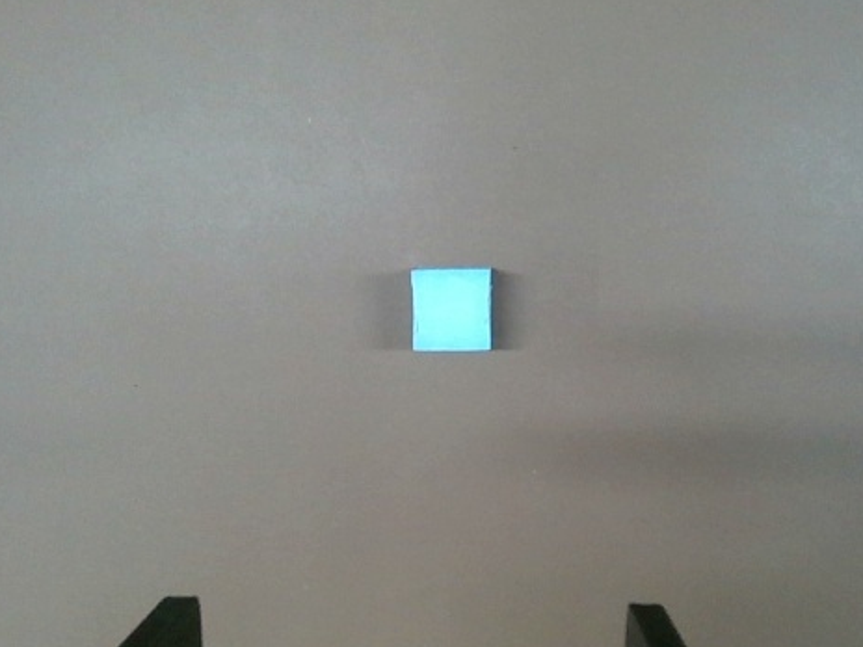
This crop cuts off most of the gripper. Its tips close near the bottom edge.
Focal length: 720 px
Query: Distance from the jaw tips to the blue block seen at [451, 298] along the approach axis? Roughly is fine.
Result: Still 15 in.
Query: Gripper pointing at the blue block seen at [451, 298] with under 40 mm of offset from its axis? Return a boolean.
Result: false
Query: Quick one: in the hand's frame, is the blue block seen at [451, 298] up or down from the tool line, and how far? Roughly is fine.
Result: Move 3 in up.
